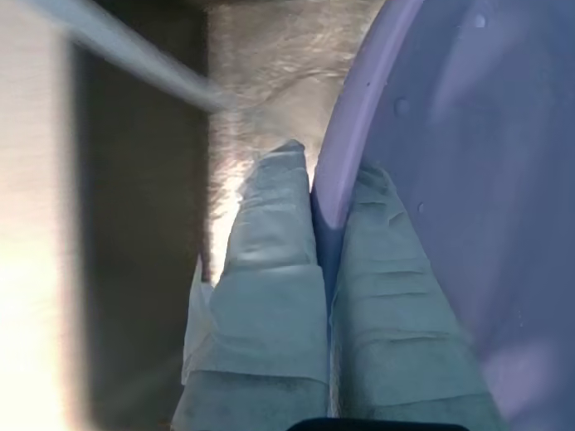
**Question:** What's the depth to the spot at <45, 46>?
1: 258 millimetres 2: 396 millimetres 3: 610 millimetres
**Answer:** 2: 396 millimetres

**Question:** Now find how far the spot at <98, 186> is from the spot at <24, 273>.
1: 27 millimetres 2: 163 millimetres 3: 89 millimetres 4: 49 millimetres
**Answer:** 3: 89 millimetres

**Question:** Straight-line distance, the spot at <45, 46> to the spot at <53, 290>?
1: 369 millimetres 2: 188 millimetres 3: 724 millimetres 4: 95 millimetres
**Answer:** 2: 188 millimetres

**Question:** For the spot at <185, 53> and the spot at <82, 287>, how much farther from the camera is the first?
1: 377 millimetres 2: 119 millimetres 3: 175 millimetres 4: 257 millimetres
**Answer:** 2: 119 millimetres

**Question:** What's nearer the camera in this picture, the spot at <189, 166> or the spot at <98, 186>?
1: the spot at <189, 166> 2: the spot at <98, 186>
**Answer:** 2: the spot at <98, 186>

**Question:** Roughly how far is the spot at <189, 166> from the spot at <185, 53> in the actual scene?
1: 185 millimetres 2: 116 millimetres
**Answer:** 2: 116 millimetres

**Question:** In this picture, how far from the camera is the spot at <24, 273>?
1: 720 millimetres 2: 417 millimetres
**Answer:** 2: 417 millimetres

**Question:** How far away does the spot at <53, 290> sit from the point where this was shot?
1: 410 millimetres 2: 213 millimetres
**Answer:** 1: 410 millimetres

